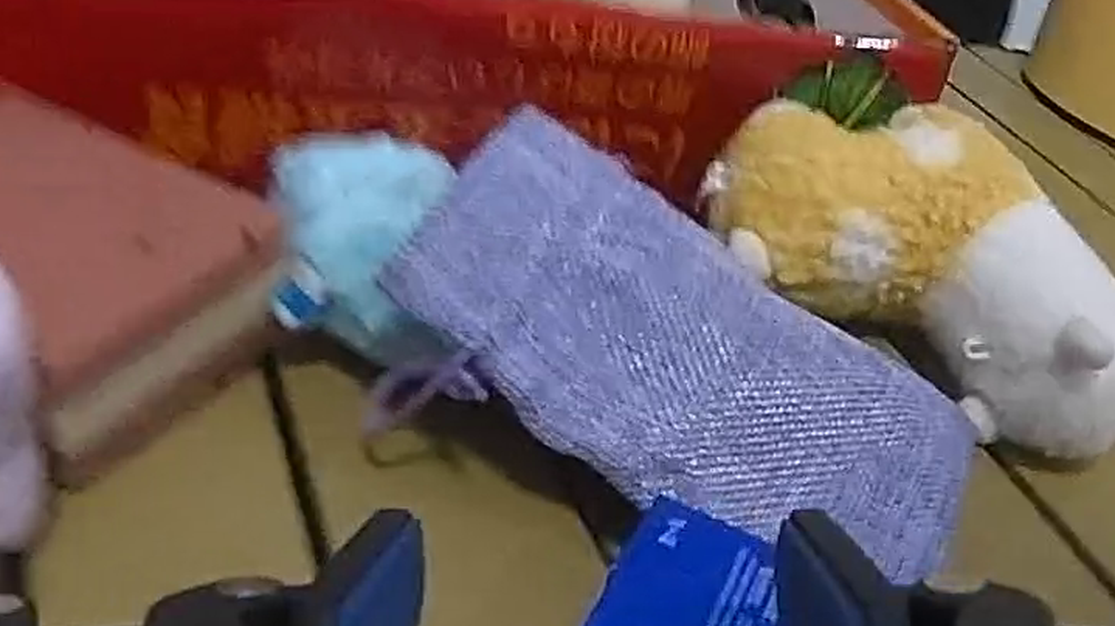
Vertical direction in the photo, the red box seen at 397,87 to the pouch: down.
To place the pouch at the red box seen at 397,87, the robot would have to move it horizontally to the left in the image.
